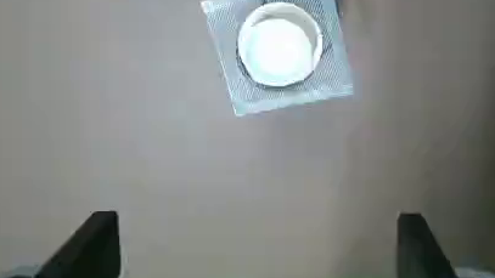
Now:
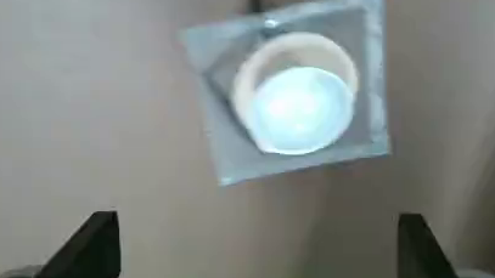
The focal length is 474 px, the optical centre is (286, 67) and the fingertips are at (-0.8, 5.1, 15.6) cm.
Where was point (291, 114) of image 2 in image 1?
[272, 56]
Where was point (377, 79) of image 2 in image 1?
[337, 37]
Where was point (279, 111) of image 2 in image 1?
[261, 52]
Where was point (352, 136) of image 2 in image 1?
[321, 77]
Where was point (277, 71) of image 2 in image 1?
[261, 26]
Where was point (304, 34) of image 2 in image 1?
[280, 3]
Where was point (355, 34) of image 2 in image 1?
[317, 4]
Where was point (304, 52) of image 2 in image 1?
[280, 14]
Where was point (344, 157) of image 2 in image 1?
[319, 95]
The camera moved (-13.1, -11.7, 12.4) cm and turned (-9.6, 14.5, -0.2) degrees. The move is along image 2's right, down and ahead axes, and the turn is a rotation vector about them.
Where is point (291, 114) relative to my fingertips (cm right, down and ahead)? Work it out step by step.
Same point in image 1: (272, 56)
Lens distortion: small
Corrected for the turn = (272, 56) rotated by (9.6, -14.5, 0.2) degrees = (147, -27)
Shift in x = 147 - 291 = -144 px
Pixels from centre = 147 - 286 = -139 px
Depth = (focal length * move right - pixels from centre * move ahead) / shift = (474 * (-13.1) - (-139) * 12.4) / (-144) = (-6209.4 - (-1723.6)) / (-144) = -4485.8 / (-144) = 31.2 cm
Right of the camera = (x - centre x) * depth / focal length = (291 - 286) * 31.2 / 474 = 0.3 cm
Down from the camera = (y - centre y) * depth / focal length = (114 - 67) * 31.2 / 474 = 3.1 cm
Offset = (right, down, depth) - fingertips = (0.3, 3.1, 31.2) - (-0.8, 5.1, 15.6) = (1.1, -2.0, 15.6) cm
Between the fingers? no
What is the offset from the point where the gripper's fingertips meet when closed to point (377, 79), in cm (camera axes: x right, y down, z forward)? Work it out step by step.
Same point in image 1: (337, 37)
Lens distortion: small
Corrected for the turn = (337, 37) rotated by (9.6, -14.5, 0.2) degrees = (216, -45)
Shift in x = 216 - 377 = -161 px
Pixels from centre = 216 - 286 = -70 px
Depth = (focal length * move right - pixels from centre * move ahead) / shift = (474 * (-13.1) - (-70) * 12.4) / (-161) = (-6209.4 - (-868)) / (-161) = -5341.4 / (-161) = 33.2 cm
Right of the camera = (x - centre x) * depth / focal length = (377 - 286) * 33.2 / 474 = 6.4 cm
Down from the camera = (y - centre y) * depth / focal length = (79 - 67) * 33.2 / 474 = 0.8 cm
Offset = (right, down, depth) - fingertips = (6.4, 0.8, 33.2) - (-0.8, 5.1, 15.6) = (7.2, -4.3, 17.6) cm
Between the fingers? no
